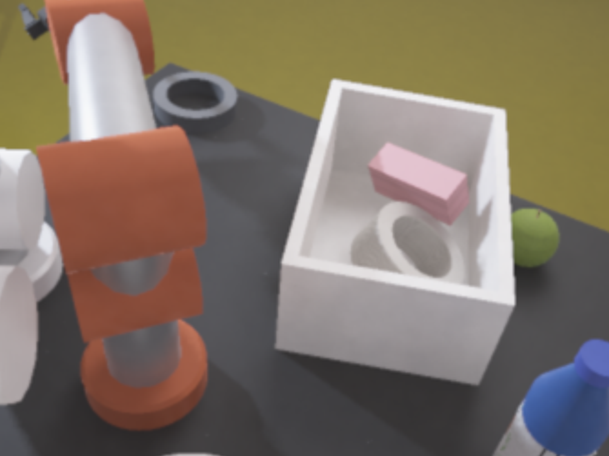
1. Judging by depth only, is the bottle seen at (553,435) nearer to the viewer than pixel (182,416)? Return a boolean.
true
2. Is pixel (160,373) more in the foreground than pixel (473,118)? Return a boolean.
true
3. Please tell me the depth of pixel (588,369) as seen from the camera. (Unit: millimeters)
around 441 mm
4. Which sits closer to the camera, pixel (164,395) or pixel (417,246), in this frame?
pixel (164,395)
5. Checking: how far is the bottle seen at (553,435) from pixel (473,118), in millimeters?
around 423 mm
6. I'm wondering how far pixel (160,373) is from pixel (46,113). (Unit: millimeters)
around 1961 mm
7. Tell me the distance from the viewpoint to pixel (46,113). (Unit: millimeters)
around 2345 mm
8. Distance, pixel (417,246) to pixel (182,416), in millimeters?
around 299 mm
